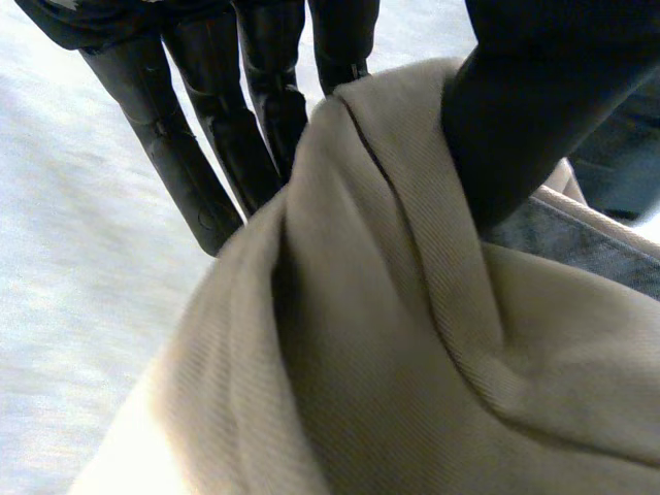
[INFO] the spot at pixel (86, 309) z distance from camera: 0.54 m
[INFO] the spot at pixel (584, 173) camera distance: 0.45 m
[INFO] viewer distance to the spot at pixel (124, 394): 0.54 m
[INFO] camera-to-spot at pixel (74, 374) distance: 0.52 m
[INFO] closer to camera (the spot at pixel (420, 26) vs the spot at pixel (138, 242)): the spot at pixel (138, 242)
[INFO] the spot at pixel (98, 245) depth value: 0.55 m
